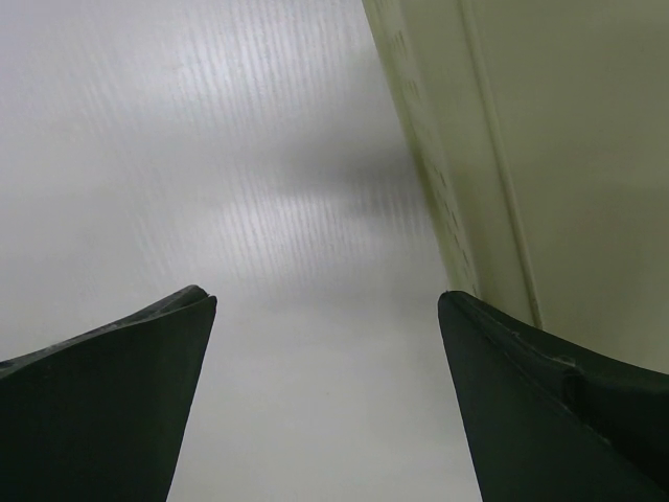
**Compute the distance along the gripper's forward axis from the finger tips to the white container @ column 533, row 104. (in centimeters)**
I'd say 8.6 cm.

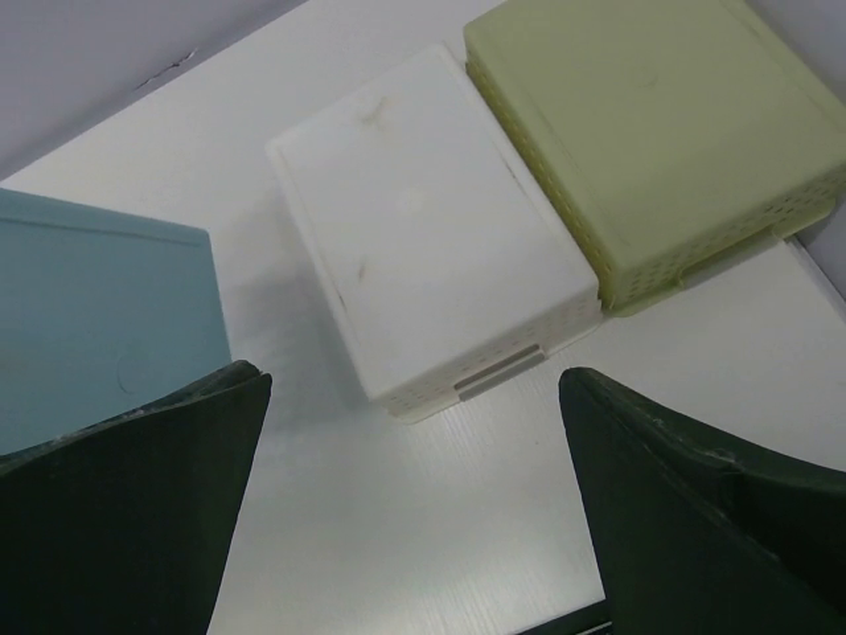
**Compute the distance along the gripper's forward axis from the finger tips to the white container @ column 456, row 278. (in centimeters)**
I'd say 19.5 cm.

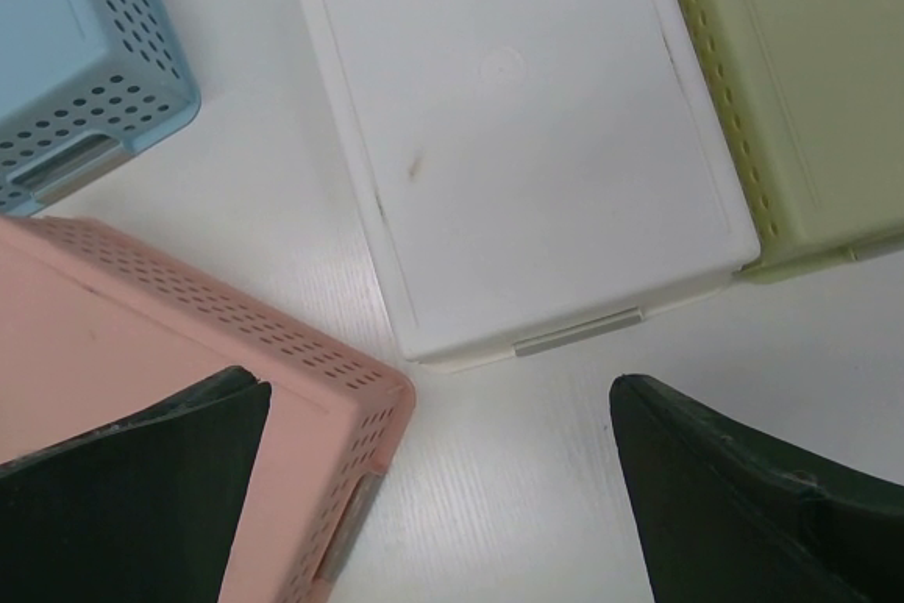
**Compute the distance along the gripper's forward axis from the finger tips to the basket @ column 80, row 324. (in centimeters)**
I'd say 13.8 cm.

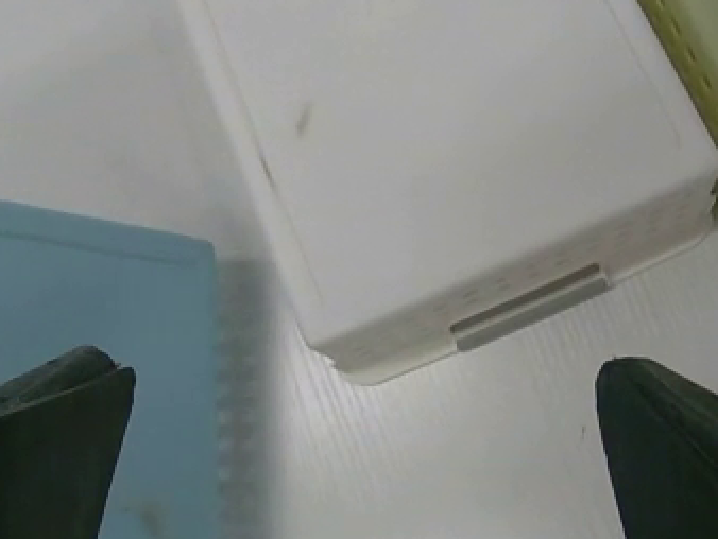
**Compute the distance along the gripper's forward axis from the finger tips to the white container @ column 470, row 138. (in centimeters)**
I'd say 19.5 cm.

